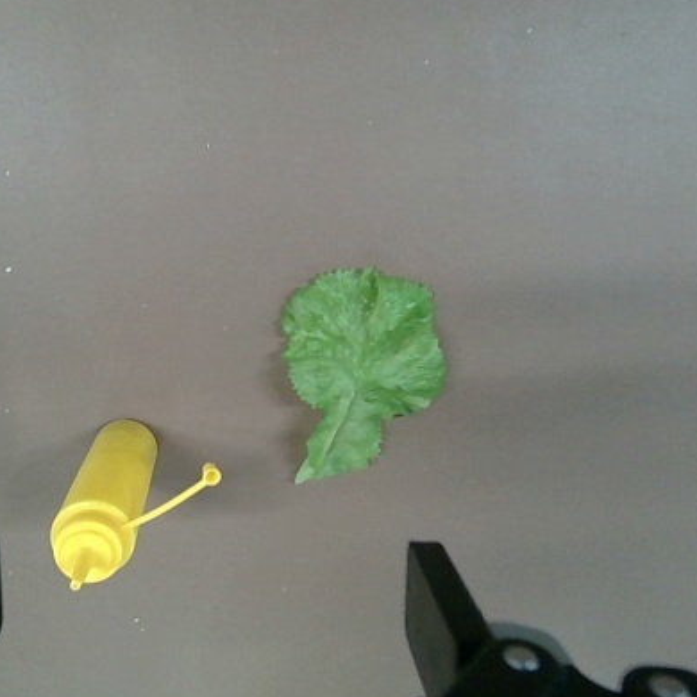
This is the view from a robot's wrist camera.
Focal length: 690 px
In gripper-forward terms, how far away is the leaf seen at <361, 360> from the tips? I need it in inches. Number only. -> 13.2
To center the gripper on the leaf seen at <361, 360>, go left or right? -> right
